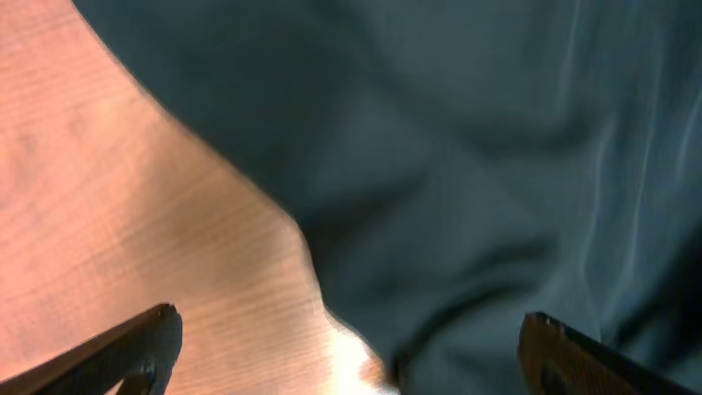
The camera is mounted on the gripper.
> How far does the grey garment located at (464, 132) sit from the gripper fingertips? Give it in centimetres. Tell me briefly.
roughly 14.7 centimetres
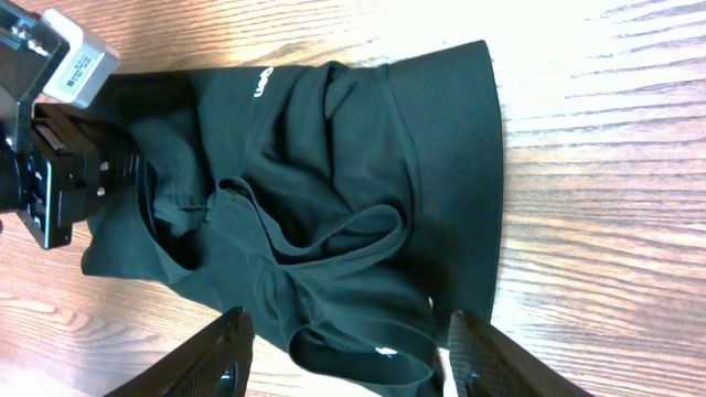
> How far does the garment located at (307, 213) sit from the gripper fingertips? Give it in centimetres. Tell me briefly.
roughly 14.9 centimetres
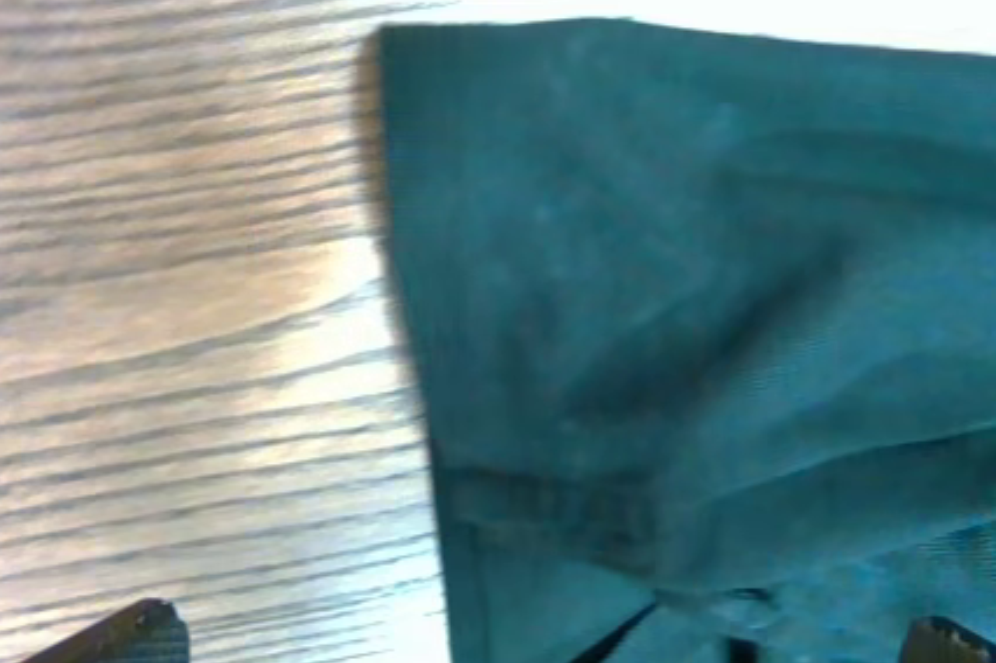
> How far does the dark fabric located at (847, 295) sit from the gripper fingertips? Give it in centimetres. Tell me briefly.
roughly 11.8 centimetres
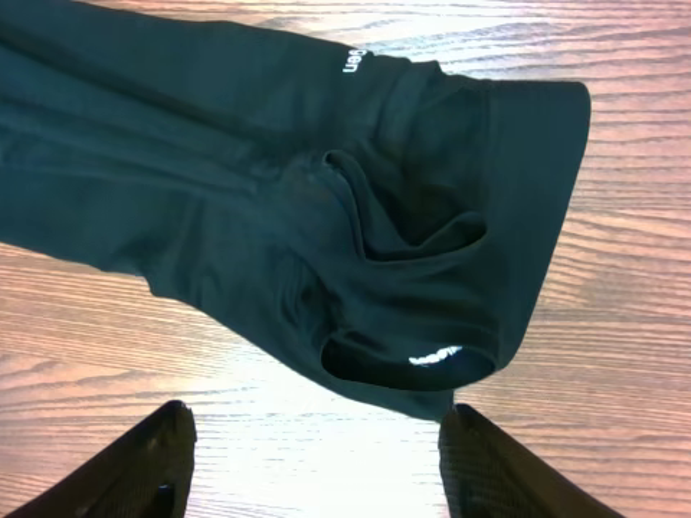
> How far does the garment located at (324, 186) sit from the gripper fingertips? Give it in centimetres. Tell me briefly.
roughly 24.7 centimetres
